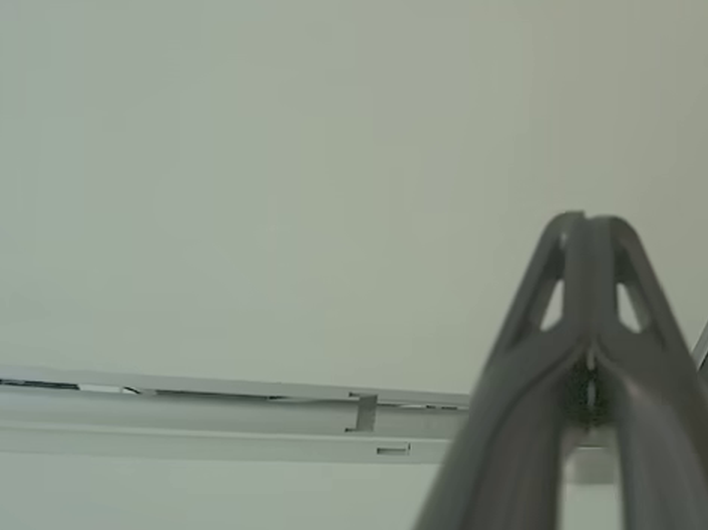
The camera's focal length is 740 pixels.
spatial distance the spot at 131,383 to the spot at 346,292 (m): 0.288
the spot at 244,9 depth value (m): 0.652
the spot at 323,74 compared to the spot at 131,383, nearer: spot at 323,74
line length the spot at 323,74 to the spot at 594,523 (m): 0.565
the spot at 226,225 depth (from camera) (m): 0.805
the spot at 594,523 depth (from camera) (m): 0.819
